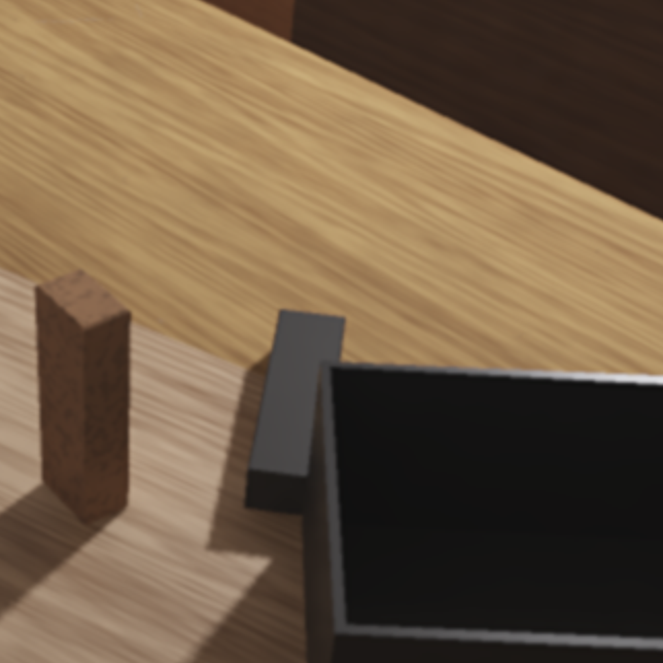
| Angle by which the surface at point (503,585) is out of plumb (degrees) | 90° |
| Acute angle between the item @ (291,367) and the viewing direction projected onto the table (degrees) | 1° |
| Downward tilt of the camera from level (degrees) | 37° |
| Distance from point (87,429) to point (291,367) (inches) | 4 in |
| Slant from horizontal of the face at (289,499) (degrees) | 90° |
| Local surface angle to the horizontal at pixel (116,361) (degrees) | 90° |
